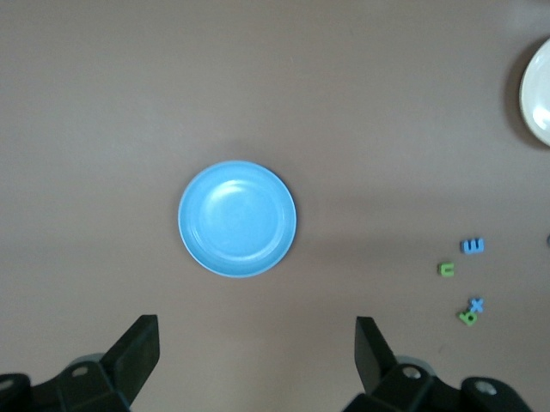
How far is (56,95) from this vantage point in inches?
21.88

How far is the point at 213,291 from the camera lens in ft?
1.988

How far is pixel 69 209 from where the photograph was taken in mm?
580

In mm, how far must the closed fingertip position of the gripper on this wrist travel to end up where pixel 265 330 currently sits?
482

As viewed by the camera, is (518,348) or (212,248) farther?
(518,348)

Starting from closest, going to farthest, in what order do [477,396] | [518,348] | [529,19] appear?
[477,396]
[529,19]
[518,348]

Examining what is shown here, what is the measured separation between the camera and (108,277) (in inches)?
23.54

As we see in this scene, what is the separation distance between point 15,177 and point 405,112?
26.92 inches

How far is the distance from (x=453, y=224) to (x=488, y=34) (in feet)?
1.087

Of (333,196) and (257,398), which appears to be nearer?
(333,196)

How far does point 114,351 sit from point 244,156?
482 millimetres

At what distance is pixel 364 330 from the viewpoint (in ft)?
0.446

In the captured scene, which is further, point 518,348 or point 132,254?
point 518,348

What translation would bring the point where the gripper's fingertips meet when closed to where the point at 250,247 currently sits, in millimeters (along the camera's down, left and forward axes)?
(5, 38, 427)

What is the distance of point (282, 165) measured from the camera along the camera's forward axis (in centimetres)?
58.1

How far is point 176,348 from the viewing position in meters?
0.619

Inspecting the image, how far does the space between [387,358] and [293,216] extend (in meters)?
0.455

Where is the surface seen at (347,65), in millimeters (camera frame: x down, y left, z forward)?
(-245, -119, 564)

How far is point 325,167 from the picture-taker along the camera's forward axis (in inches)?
23.00

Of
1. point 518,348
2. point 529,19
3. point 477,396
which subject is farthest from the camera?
point 518,348

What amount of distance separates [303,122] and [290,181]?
104 mm

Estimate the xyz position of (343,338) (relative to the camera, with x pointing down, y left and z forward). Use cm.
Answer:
(24.3, -12.3, 62.5)

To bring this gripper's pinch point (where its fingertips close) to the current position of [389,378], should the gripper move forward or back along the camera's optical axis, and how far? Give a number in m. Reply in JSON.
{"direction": "back", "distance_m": 0.061}

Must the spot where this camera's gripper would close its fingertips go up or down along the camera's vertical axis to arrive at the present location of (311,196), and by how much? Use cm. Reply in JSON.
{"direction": "up", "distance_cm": 8.6}

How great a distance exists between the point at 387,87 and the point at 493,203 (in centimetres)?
28.8

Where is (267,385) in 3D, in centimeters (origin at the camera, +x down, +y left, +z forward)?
(33.7, 1.9, 63.3)

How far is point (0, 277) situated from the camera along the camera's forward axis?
592 millimetres
